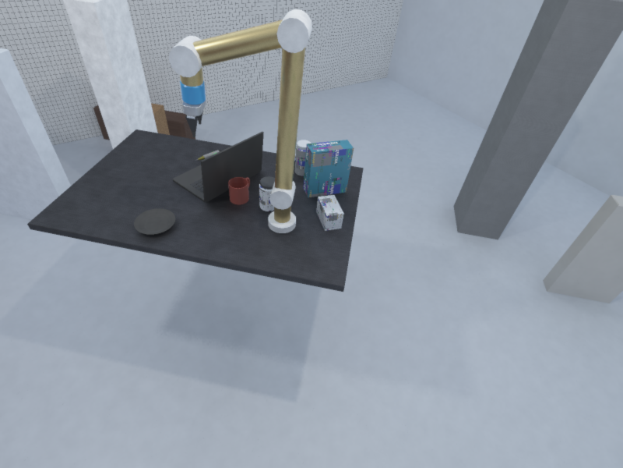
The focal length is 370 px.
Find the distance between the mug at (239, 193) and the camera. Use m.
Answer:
1.45 m
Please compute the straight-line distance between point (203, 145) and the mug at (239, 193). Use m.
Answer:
0.50 m
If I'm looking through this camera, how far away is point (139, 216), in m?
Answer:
1.36 m
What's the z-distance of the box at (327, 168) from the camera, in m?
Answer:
1.47 m
